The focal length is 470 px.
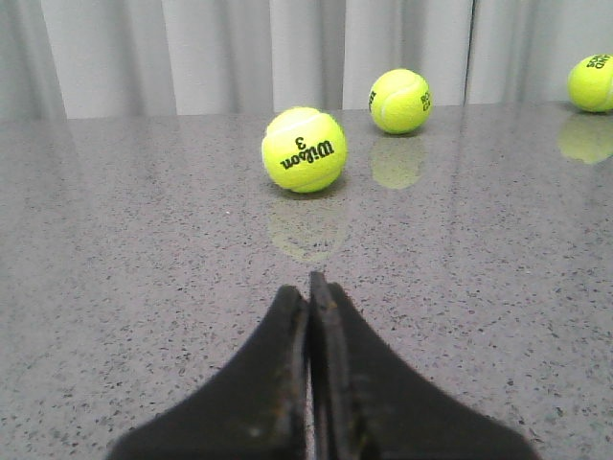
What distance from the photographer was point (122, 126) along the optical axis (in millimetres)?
656

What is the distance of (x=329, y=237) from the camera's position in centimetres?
32.2

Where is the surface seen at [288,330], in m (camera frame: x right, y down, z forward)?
(-0.004, 0.024, 0.095)

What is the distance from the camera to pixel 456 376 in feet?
0.664

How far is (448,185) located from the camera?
1.286 ft

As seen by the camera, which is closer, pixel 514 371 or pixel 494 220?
pixel 514 371

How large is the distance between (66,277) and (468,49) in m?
0.547

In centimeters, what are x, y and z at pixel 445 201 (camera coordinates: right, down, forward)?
(10.7, -0.5, 36.3)

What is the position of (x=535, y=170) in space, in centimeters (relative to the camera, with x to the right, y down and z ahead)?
(19.8, -3.3, 41.0)

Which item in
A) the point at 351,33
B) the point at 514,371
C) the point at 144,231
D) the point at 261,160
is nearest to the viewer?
the point at 514,371

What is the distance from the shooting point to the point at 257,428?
0.061 m

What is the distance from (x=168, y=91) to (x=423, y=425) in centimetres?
66.8

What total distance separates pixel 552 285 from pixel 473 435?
0.226 meters

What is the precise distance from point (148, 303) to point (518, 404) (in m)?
0.191

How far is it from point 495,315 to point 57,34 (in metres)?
0.645

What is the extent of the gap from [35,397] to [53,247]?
153 mm

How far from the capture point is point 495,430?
0.201 feet

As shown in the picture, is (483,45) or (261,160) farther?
(483,45)

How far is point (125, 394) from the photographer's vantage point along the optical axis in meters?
0.205

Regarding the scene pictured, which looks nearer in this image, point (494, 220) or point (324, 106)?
point (494, 220)

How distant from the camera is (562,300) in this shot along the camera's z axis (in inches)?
9.61

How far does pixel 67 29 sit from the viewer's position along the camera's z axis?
24.66 inches

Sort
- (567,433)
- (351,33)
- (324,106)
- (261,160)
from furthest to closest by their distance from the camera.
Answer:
(324,106), (351,33), (261,160), (567,433)
